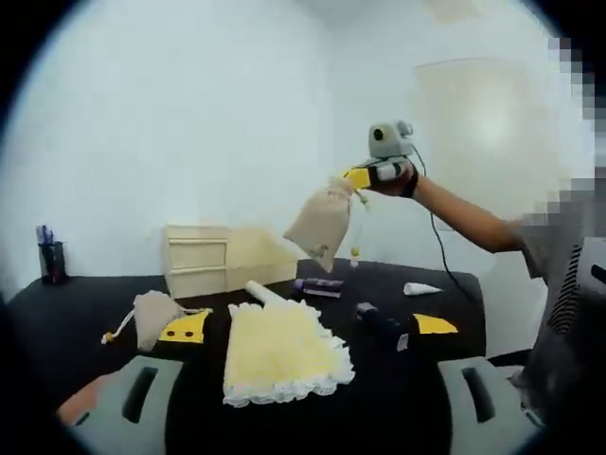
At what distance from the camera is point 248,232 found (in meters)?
0.658

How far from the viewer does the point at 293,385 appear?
0.441 feet

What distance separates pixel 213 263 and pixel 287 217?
1.484 ft

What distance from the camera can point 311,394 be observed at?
135 millimetres

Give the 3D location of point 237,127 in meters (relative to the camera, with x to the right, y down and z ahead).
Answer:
(-0.249, -0.356, 0.622)

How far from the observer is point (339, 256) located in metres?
0.945

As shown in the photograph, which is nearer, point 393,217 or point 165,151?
point 165,151

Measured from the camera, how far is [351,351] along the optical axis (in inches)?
8.27

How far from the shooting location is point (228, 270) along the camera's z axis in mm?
417

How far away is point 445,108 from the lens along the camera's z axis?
0.545m

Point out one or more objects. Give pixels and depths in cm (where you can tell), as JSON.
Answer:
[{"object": "small white tube", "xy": [421, 288], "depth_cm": 38.8}, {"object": "beige drawstring pouch", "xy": [153, 316], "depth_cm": 16.8}, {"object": "yellow lace-edged cloth", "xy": [281, 351]}, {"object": "dark bottle", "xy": [382, 322], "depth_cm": 23.6}, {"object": "pen cup", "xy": [52, 262]}, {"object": "purple bottle", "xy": [319, 285], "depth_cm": 42.5}]

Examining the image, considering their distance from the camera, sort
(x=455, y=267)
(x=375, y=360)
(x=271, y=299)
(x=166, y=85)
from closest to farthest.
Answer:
(x=375, y=360) → (x=271, y=299) → (x=166, y=85) → (x=455, y=267)

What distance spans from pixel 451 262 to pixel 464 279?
126 millimetres

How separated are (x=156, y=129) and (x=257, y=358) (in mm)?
639

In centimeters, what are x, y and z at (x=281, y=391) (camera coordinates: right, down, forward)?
(-2.1, 13.9, 12.6)

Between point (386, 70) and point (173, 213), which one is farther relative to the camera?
point (386, 70)

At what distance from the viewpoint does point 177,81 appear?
16.87 inches

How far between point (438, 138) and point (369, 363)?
0.772 m
